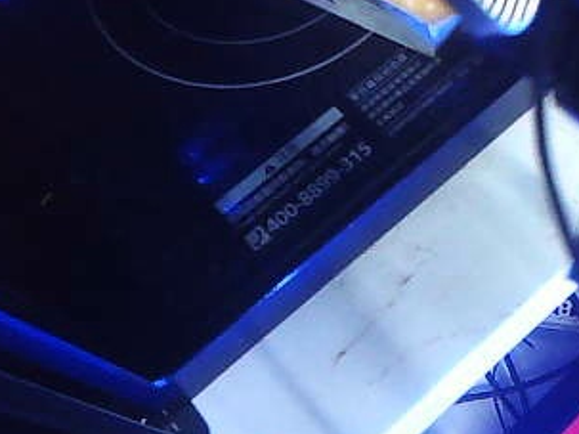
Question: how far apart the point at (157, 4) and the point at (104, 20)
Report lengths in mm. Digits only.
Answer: 24

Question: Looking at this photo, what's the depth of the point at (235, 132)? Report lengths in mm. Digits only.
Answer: 353

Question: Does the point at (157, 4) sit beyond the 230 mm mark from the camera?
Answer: yes

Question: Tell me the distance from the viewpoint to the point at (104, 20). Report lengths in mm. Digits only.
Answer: 393

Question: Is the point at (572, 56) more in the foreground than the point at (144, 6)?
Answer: yes

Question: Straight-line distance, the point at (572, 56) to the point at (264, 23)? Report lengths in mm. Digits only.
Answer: 158

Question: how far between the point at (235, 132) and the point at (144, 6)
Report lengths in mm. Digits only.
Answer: 80

